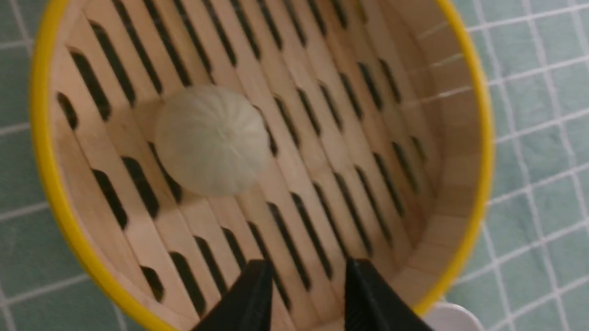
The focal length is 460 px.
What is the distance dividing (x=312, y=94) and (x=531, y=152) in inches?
8.98

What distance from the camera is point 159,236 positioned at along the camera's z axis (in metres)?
0.228

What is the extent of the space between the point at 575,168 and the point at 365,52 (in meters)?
0.253

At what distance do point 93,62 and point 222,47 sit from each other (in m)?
0.067

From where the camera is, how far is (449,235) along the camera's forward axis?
0.844ft

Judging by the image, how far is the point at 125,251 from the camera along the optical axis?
21.7 cm

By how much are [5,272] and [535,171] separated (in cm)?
38.1

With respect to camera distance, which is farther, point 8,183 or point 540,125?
point 540,125

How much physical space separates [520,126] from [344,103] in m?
0.198

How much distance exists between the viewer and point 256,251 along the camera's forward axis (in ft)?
0.810

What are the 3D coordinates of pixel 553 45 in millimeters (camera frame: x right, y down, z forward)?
(231, -107, 413)

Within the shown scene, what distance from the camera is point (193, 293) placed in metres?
0.234

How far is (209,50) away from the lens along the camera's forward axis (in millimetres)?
249

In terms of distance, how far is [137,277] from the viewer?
0.217m

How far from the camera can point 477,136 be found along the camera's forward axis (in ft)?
0.852

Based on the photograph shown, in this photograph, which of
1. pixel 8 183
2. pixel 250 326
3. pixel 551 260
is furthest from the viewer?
pixel 551 260

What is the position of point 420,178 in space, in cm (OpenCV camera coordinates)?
(7.5, 0.8, 27.3)

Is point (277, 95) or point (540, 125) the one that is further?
point (540, 125)

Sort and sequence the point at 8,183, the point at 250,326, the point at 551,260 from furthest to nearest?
the point at 551,260 > the point at 8,183 > the point at 250,326

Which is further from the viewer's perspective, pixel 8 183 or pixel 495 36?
pixel 495 36

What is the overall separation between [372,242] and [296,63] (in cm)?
11.2

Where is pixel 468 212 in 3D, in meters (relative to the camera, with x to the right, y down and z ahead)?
(0.096, 0.026, 0.255)

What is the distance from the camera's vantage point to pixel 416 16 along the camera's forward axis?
0.868 feet
